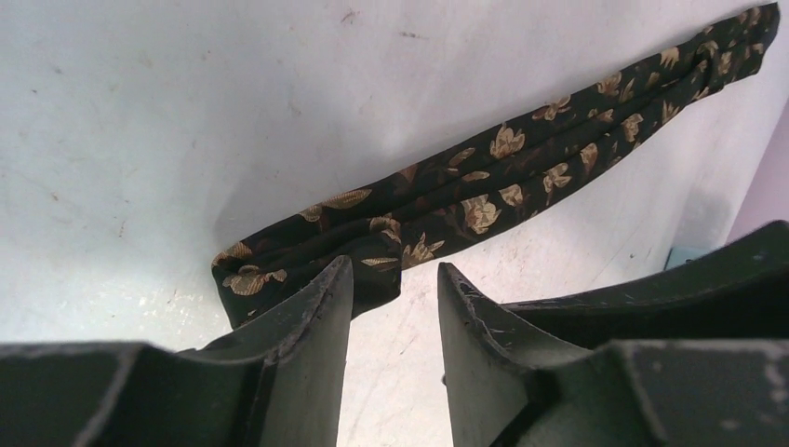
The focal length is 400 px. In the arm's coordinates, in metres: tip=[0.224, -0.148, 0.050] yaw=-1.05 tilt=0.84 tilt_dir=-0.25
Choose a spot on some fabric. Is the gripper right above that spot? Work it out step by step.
Fabric: pixel (459, 197)
Going straight down, the gripper lands at: (363, 257)
Offset right in the image ≈ 0.078 m
Offset up in the image ≈ 0.007 m
Image right, in the arm's axes = (cos(yaw), sin(yaw)) = (cos(-1.05), sin(-1.05)) = (0.498, -0.867)
Image up, in the arm's axes = (-sin(yaw), cos(yaw)) = (0.867, 0.498)
Move = offset right · image right + offset up · image up = 0.078 · (0.498, -0.867) + 0.007 · (0.867, 0.498) = (0.045, -0.064) m
Target = tip + move = (0.224, -0.148) + (0.045, -0.064) = (0.269, -0.212) m
Distance to move = √(0.045² + (-0.064)²) = 0.078 m
Lined up (within 0.02 m)? 0.078 ≥ 0.02, so no
